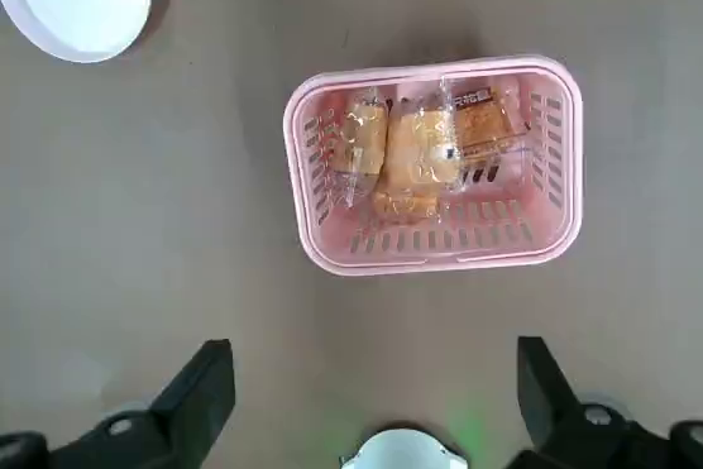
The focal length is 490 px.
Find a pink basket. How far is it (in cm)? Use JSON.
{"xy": [515, 216], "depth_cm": 54.3}
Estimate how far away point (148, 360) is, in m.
0.71
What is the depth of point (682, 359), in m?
0.66
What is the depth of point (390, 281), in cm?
65.8
